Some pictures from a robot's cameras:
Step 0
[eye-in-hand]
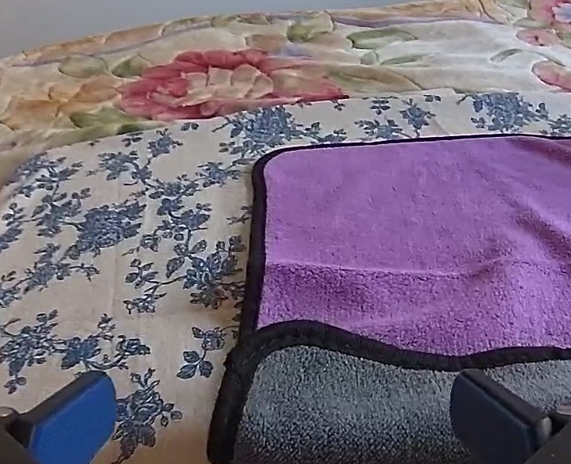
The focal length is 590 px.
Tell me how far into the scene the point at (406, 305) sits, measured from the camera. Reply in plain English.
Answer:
I'd estimate 28.5 cm.
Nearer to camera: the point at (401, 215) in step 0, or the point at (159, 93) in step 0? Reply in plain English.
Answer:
The point at (401, 215) in step 0.
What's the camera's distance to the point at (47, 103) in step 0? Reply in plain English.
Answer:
The camera is 67.9 cm from the point at (47, 103) in step 0.
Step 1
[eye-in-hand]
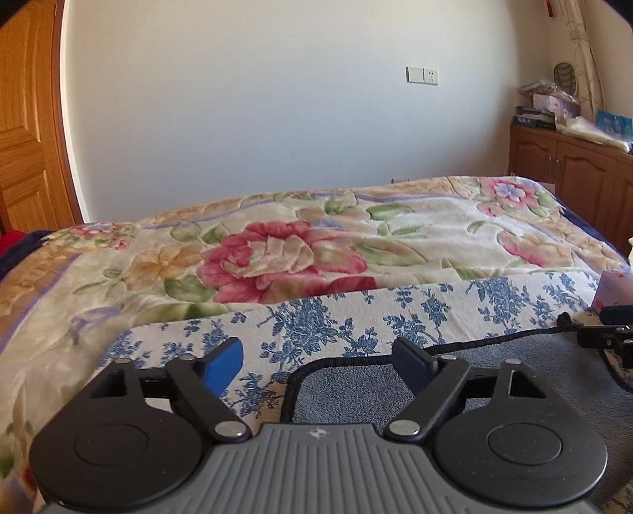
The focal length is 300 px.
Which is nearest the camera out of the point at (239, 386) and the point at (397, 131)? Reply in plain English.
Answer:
The point at (239, 386) is nearer the lens.
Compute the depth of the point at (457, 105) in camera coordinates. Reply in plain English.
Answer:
Its depth is about 124.1 cm.
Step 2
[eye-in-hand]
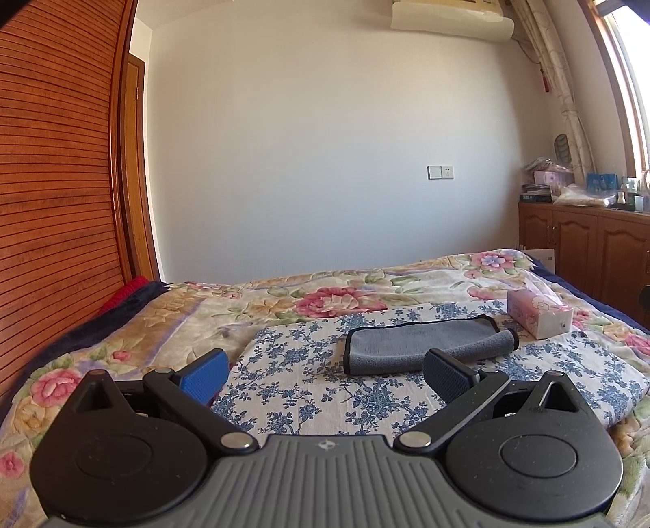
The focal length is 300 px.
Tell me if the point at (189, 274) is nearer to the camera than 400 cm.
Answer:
Yep
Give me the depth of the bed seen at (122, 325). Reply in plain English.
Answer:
66.5 cm or so.
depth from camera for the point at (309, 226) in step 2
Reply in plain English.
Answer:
The camera is 184.2 cm from the point at (309, 226) in step 2.
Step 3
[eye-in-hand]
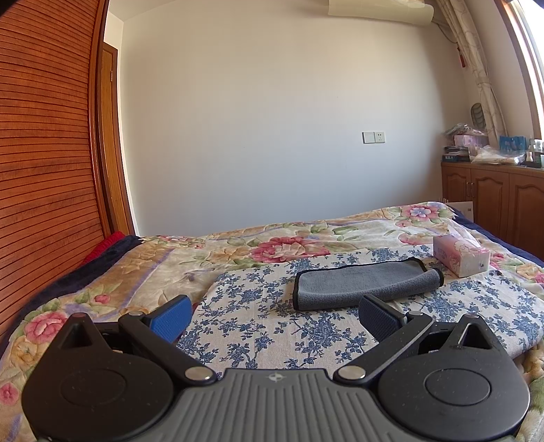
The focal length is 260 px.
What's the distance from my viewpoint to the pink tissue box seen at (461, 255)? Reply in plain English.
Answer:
Close to 43.9 cm.
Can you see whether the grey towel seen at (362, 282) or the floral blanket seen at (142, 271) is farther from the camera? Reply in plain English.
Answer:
The floral blanket is more distant.
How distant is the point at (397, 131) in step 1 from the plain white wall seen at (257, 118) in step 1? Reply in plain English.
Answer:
About 68.4 cm apart.
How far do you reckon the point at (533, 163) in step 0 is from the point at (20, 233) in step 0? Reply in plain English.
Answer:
My estimate is 37.9 cm.
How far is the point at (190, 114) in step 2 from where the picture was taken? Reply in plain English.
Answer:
Somewhere near 163.9 cm.
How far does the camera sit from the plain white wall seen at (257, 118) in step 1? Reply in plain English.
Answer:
About 122.9 cm.
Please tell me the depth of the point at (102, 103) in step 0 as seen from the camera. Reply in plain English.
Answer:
Roughly 67.7 cm from the viewpoint.
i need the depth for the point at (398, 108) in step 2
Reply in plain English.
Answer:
Close to 163.4 cm.
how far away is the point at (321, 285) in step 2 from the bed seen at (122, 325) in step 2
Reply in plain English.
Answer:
That's roughly 65.2 cm.
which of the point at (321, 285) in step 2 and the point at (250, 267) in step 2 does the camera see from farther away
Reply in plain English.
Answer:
The point at (250, 267) in step 2 sits farther back.
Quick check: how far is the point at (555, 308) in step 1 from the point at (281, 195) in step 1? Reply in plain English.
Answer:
That's roughly 59.5 cm.
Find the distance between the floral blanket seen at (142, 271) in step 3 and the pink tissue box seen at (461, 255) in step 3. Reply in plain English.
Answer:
approx 85.0 cm
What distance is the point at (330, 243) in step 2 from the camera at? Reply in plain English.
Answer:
Roughly 186.8 cm from the viewpoint.
